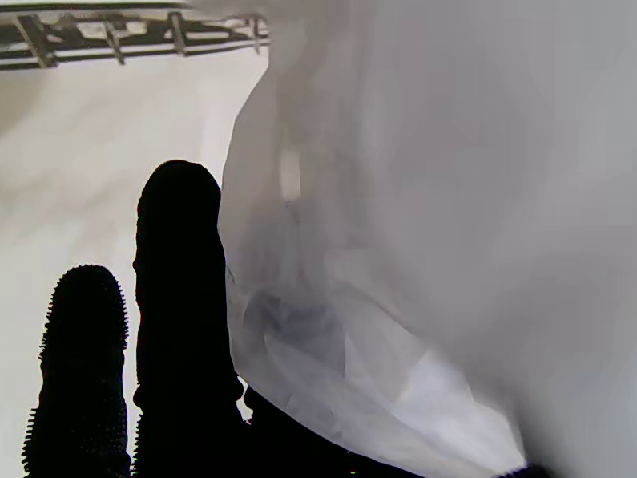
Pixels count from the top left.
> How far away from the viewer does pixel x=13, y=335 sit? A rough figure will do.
about 11 in
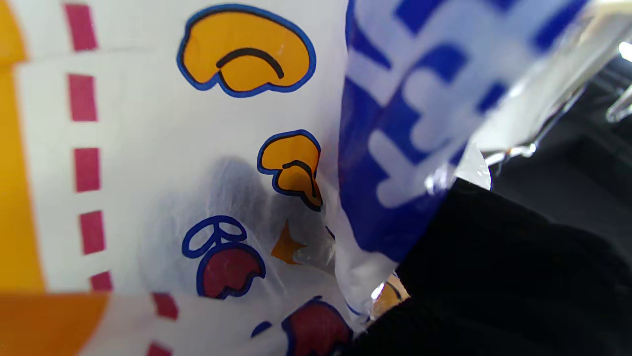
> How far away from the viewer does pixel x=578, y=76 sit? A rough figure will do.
about 30 in
